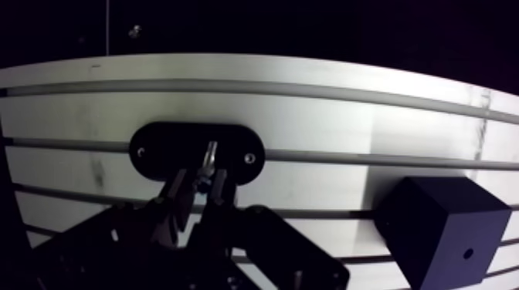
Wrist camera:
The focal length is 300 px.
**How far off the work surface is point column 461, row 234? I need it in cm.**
approximately 7.0 centimeters

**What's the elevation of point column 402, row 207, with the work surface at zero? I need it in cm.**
approximately 1.6 centimeters

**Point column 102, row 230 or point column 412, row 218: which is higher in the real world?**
point column 102, row 230

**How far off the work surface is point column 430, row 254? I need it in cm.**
approximately 6.6 centimeters

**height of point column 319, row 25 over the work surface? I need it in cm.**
approximately 0.0 centimeters

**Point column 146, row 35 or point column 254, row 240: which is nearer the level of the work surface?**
point column 146, row 35

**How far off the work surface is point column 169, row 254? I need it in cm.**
approximately 13.4 centimeters

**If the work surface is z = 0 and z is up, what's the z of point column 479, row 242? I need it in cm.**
approximately 7.0 centimeters

